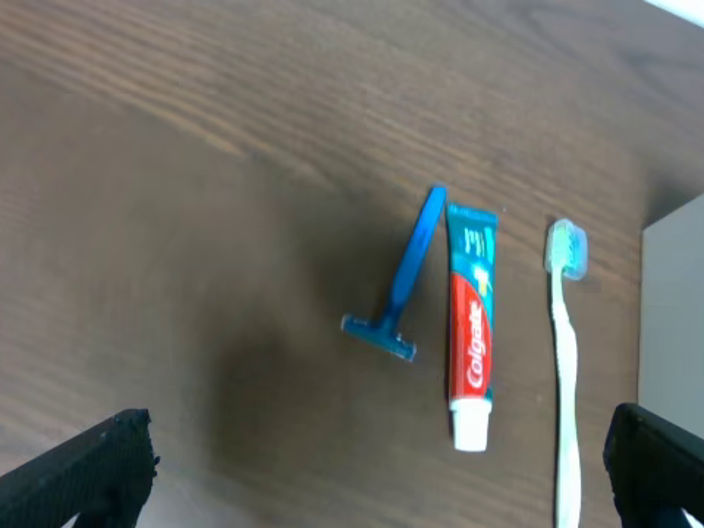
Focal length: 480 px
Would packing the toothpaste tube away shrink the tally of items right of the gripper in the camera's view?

yes

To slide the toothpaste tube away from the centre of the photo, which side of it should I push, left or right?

left

